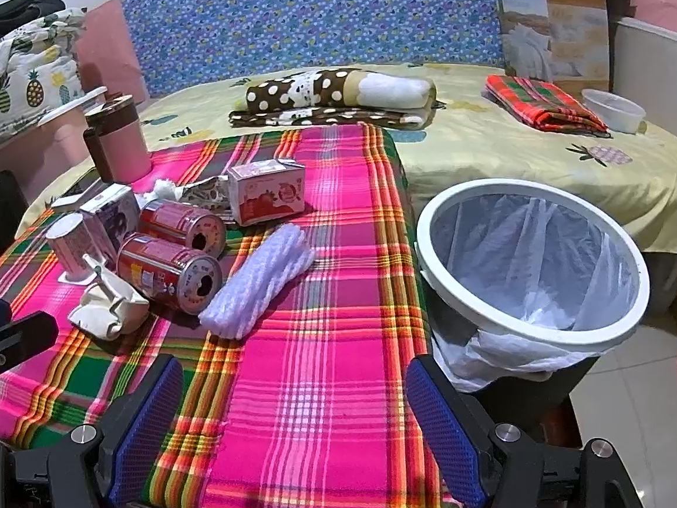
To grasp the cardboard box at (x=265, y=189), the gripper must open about 0.075 meters.
